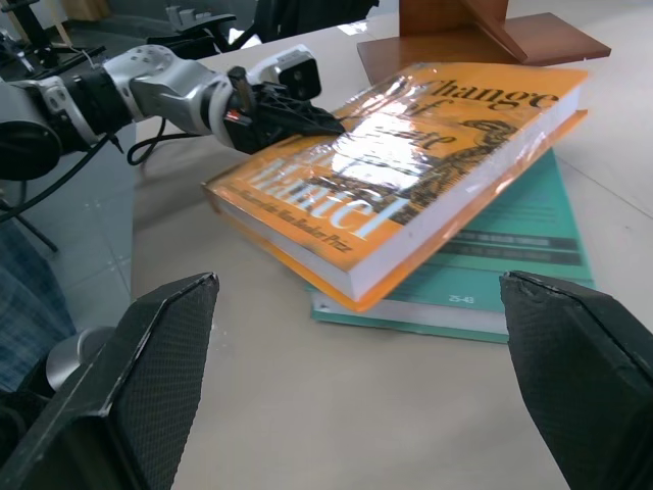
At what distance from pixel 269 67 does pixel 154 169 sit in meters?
0.173

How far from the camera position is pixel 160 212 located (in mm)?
369

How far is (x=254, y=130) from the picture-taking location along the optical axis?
1.047 ft

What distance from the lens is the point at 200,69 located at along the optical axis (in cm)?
36.3

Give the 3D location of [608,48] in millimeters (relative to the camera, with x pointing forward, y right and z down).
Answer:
(465, 335, -231)

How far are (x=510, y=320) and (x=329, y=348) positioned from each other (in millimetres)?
159

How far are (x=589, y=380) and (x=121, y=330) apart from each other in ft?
0.257

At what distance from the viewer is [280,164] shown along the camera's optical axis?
11.06 inches

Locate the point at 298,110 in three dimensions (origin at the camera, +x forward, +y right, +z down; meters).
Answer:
(0.308, -0.019, -0.104)

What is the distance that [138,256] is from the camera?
0.330 metres

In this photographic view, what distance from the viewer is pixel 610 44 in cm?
48.5

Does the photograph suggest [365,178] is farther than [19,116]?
No

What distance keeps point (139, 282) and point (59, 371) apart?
0.447 ft

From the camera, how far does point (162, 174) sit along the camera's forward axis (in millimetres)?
420

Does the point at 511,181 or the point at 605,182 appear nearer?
the point at 511,181

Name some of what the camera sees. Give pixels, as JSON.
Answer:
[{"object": "teal book", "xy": [510, 265]}]

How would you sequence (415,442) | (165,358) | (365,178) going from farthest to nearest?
(365,178), (415,442), (165,358)

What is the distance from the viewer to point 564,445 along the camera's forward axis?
0.236 ft
